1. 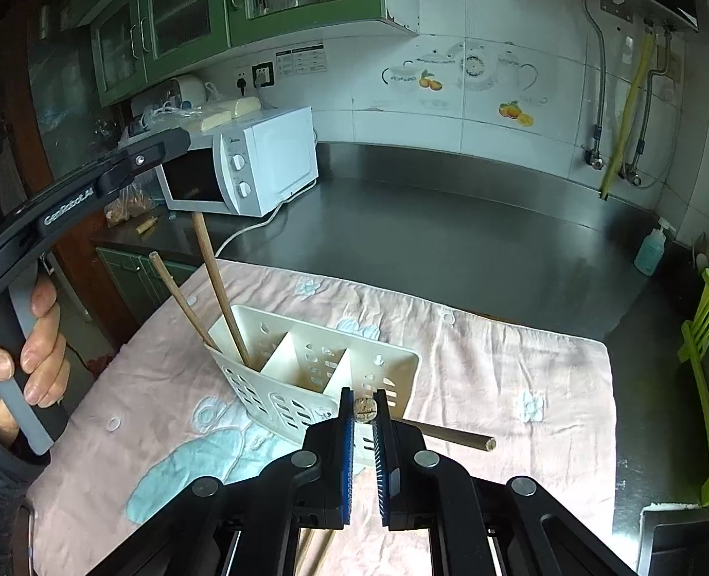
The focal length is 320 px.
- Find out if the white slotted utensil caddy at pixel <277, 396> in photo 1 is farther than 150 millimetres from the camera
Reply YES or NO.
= YES
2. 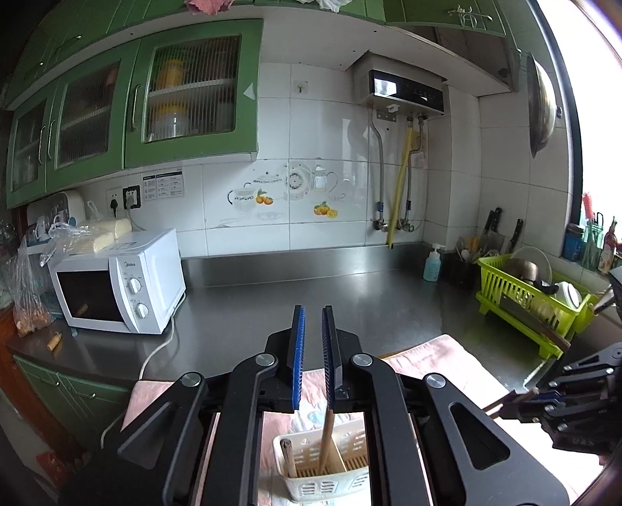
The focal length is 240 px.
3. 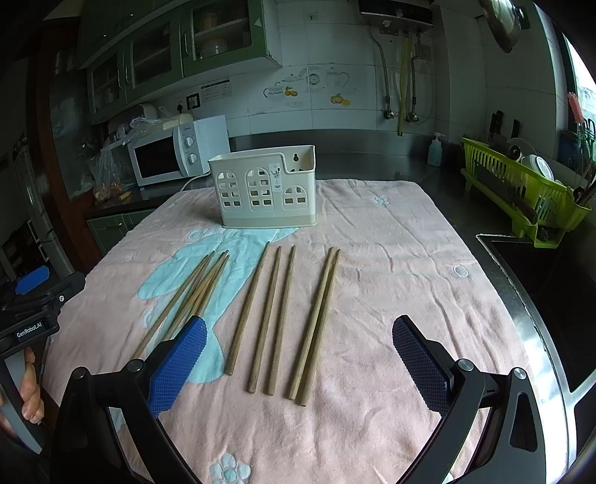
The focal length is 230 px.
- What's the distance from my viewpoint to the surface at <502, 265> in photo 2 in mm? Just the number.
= 708
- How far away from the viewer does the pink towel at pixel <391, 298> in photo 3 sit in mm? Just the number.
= 274
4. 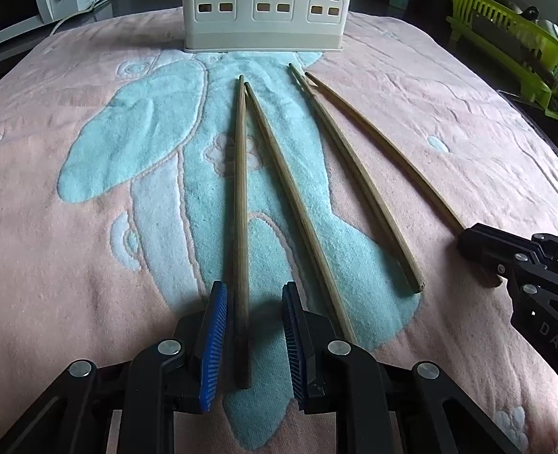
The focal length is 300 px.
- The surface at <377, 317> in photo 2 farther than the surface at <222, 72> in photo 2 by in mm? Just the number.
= 227
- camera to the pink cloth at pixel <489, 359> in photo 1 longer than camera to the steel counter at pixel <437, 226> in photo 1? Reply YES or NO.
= NO
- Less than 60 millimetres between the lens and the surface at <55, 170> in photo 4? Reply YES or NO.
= NO
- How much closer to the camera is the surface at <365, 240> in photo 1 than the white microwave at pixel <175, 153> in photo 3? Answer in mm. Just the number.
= 122
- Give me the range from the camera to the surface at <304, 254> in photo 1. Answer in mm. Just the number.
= 657
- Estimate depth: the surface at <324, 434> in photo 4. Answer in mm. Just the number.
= 98
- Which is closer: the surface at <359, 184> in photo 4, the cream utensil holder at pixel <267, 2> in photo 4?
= surface at <359, 184> in photo 4
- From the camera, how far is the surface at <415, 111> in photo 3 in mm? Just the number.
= 886
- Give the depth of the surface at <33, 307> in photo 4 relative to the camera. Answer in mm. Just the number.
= 106
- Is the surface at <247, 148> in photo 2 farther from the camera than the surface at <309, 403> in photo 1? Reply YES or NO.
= YES
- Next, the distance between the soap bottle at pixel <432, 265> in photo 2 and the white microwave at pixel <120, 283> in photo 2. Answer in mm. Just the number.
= 1118
